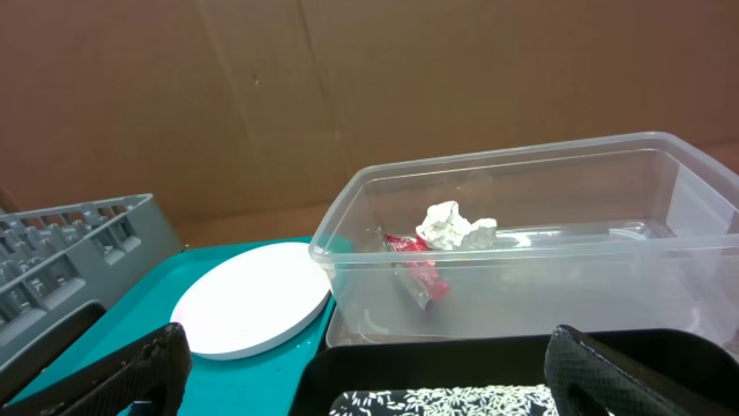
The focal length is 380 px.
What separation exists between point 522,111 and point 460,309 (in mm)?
371

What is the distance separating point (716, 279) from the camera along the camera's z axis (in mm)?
227

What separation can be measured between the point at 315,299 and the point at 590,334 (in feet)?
0.82

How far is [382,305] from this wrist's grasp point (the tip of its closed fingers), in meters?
0.23

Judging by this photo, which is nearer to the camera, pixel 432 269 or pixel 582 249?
pixel 582 249

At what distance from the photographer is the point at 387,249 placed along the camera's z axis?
17.29 inches

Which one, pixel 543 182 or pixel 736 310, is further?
pixel 543 182

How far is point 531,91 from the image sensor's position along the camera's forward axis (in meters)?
0.54

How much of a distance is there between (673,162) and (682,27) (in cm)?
27.4

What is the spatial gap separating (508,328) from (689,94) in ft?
1.53

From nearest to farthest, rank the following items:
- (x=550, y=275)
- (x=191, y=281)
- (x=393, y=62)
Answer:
(x=550, y=275) < (x=191, y=281) < (x=393, y=62)

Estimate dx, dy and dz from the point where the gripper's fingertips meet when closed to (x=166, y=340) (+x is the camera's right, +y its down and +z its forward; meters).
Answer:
(-0.046, -0.004, -0.009)

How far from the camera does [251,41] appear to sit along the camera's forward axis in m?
0.55

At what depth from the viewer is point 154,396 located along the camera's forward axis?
0.08 meters

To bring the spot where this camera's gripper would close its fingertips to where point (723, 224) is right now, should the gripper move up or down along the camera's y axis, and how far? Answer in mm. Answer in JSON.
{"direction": "up", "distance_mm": 22}

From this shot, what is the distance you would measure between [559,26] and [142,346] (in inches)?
22.87

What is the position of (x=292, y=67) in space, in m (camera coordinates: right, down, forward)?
(-0.111, -0.210, 0.565)

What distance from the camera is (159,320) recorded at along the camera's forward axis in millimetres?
445

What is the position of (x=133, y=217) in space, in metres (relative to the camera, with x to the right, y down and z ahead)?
(-0.340, 0.017, 0.543)

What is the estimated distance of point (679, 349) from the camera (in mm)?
236

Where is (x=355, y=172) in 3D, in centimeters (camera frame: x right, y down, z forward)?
(-1.9, -5.7, 63.3)

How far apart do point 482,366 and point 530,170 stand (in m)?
0.22

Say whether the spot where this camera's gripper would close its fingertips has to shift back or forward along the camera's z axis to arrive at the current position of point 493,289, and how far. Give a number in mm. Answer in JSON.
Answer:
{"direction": "forward", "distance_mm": 181}

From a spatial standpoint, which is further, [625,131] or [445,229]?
[625,131]

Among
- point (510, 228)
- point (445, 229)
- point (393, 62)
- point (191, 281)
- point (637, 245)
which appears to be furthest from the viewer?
point (393, 62)

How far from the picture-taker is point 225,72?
582mm

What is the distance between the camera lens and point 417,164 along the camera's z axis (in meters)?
0.43
